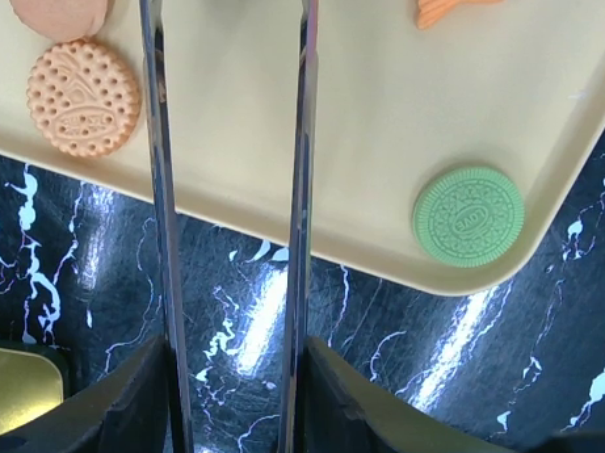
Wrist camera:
(1) Would the orange cookie at pixel x=84, y=96 be narrow enough to fit between fingers spread 2cm apart? Write 1 for yes and 0 for no.
Solution: 0
(2) Answer right or left: where is the tray at pixel x=513, y=83 relative to the orange cookie at pixel x=84, y=96 in the photo?
Solution: right
